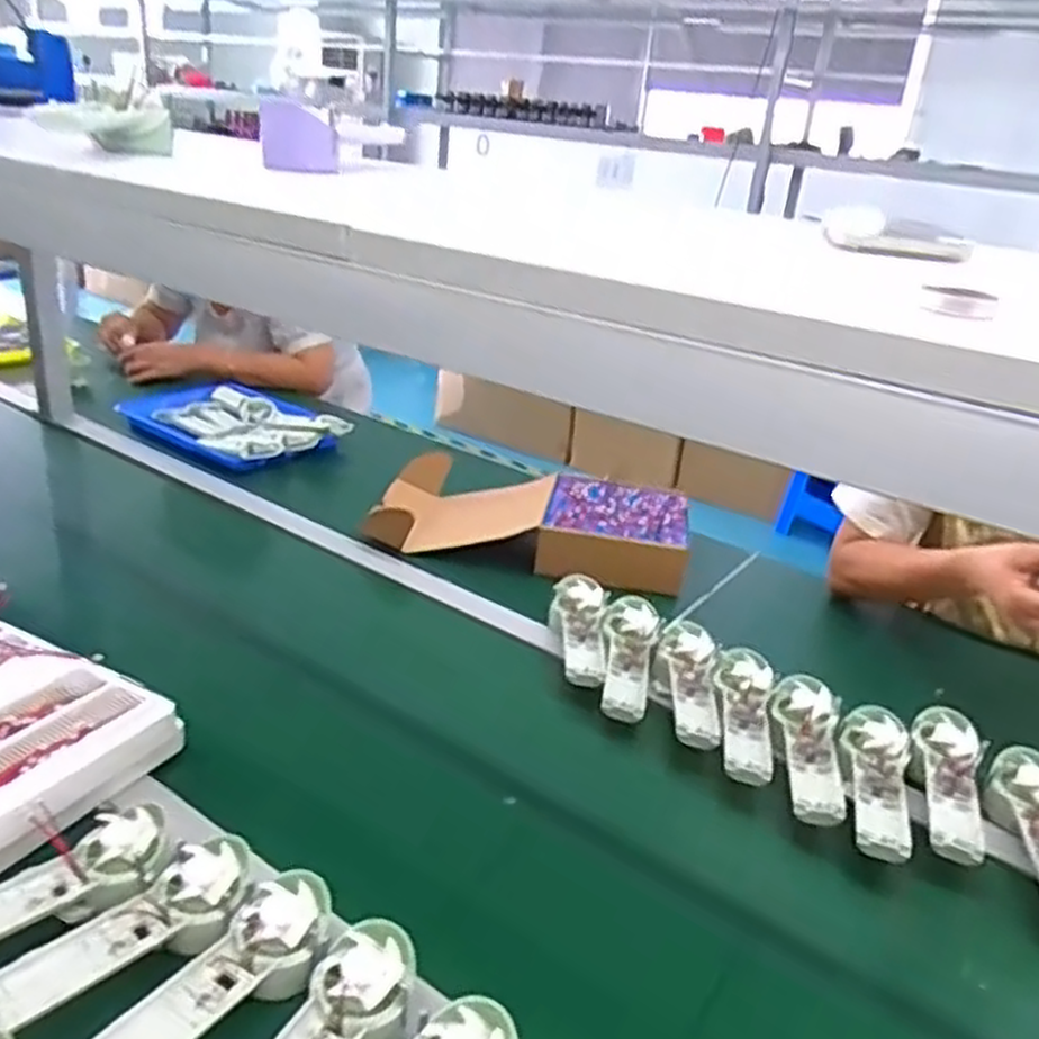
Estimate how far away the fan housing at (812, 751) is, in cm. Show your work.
Opposite edges: (802, 674), (812, 825)
True size ≈ 14.2 cm
Size in the image = √((812 - 802)² + (825 - 674)²) = 151 px
Focal length ≈ 880 px
Depth = focal length × true size / size in the image = 880 × 14.2 / 151 = 82.8 cm
